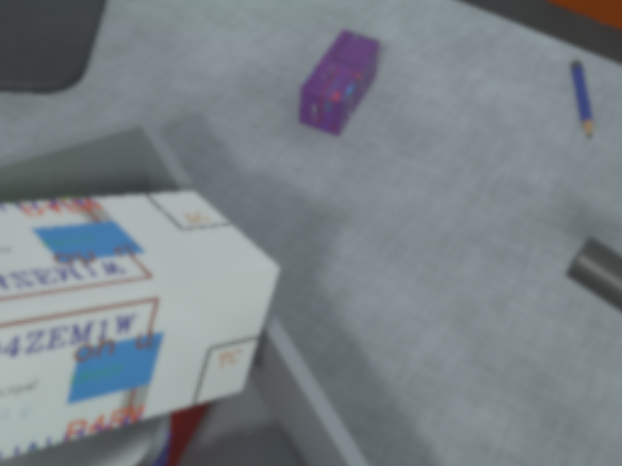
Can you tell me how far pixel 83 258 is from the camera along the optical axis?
349 mm

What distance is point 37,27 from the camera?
0.662 metres

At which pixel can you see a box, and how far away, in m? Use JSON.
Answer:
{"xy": [338, 83], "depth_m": 0.601}

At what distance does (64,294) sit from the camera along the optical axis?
0.325 m

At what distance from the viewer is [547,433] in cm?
47.2

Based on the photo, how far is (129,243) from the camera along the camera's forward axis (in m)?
0.368

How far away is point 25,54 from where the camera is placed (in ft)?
2.107

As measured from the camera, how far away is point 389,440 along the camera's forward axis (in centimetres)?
46.7
